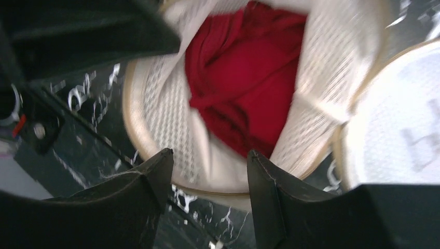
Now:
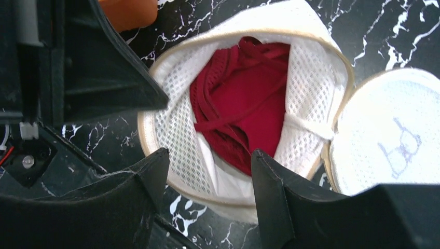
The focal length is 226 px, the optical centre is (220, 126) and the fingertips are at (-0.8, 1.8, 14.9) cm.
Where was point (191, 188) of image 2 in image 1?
[184, 177]
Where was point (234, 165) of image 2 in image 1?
[231, 146]
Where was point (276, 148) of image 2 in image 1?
[280, 132]
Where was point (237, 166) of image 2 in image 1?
[234, 148]
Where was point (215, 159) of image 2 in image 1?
[210, 140]
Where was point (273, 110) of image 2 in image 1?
[281, 87]
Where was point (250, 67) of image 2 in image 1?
[256, 36]
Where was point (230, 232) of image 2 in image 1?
[230, 211]
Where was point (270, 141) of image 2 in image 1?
[274, 123]
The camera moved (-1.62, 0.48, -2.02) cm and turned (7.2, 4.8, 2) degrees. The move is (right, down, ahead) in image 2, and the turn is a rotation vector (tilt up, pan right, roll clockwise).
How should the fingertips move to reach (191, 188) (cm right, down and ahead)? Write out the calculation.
Same point in image 1: (184, 177)
Lens distortion: small
Without the rotation = (184, 177) rotated by (-7.2, -4.8, -2) degrees = (165, 211)
Parallax in x = 165 - 191 = -26 px
Pixels from centre = 165 - 220 = -55 px
Depth = (focal length * move right - pixels from centre * move ahead) / parallax = (226 * (-1.62) - (-55) * (-2.02)) / (-26) = (-366.12 - 111.1) / (-26) = -477.22 / (-26) = 18.4 cm
Right of the camera = (x - centre x) * depth / focal length = (191 - 220) * 18.4 / 226 = -2.4 cm
Down from the camera = (y - centre y) * depth / focal length = (188 - 126) * 18.4 / 226 = 5.0 cm
From the fingertips = (right, down, depth) - fingertips = (-2.4, 5.0, 18.4) - (-0.8, 1.8, 14.9) = (-1.6, 3.2, 3.5) cm
Between the fingers? no
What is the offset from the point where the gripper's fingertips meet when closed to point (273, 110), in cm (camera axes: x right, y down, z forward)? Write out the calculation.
Same point in image 1: (281, 87)
Lens distortion: small
Without the rotation = (281, 87) rotated by (-7.2, -4.8, -2) degrees = (260, 115)
Parallax in x = 260 - 273 = -13 px
Pixels from centre = 260 - 220 = 40 px
Depth = (focal length * move right - pixels from centre * move ahead) / parallax = (226 * (-1.62) - 40 * (-2.02)) / (-13) = (-366.12 - (-80.8)) / (-13) = -285.32 / (-13) = 21.9 cm
Right of the camera = (x - centre x) * depth / focal length = (273 - 220) * 21.9 / 226 = 5.1 cm
Down from the camera = (y - centre y) * depth / focal length = (110 - 126) * 21.9 / 226 = -1.6 cm
From the fingertips = (right, down, depth) - fingertips = (5.1, -1.6, 21.9) - (-0.8, 1.8, 14.9) = (5.9, -3.4, 7.0) cm
Between the fingers? no
